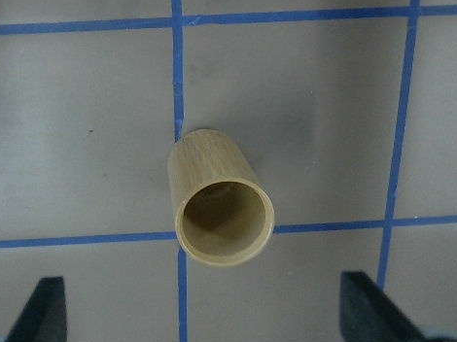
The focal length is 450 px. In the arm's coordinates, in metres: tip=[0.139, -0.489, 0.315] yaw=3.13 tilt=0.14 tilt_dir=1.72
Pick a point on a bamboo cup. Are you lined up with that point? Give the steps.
Bamboo cup: at (224, 212)
Spot straight below the gripper: (171, 108)
Offset right in the picture: about 0.049 m
Offset up in the picture: about -0.096 m
Picture right, in the arm's axes = (cos(yaw), sin(yaw)) = (cos(3.13), sin(3.13)) = (-1.000, 0.012)
Picture up, in the arm's axes = (-sin(yaw), cos(yaw)) = (-0.012, -1.000)
Move = offset right * picture right + offset up * picture up = 0.049 * (-1.000, 0.012) + (-0.096) * (-0.012, -1.000) = (-0.048, 0.097) m
Target = tip + move = (0.139, -0.489) + (-0.048, 0.097) = (0.091, -0.392) m
Distance to move = sqrt((-0.048)^2 + 0.097^2) = 0.108 m
Lined up (within 0.02 m)? 0.108 >= 0.02, so no
